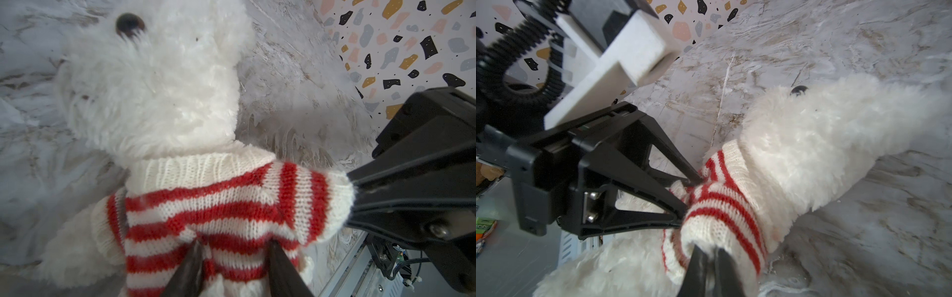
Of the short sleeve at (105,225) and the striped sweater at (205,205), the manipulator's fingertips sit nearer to the striped sweater.
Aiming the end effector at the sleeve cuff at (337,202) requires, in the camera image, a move up.
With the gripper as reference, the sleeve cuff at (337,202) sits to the right.
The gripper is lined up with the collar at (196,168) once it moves 2 centimetres left and 4 centimetres up.
